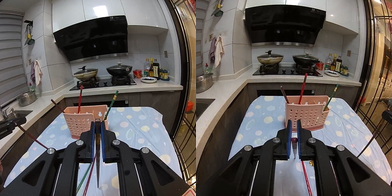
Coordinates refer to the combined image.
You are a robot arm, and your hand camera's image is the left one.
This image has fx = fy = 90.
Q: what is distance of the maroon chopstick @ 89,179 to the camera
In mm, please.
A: I'd estimate 217 millimeters.
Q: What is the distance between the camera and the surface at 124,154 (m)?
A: I'd estimate 0.057 meters.
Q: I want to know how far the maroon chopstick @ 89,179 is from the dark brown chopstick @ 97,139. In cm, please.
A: Somewhere around 24.1 centimeters.
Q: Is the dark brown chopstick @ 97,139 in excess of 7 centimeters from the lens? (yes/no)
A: yes
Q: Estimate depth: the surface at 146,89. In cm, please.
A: It's 80.1 centimeters away.
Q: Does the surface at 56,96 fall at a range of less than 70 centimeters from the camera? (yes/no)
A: no
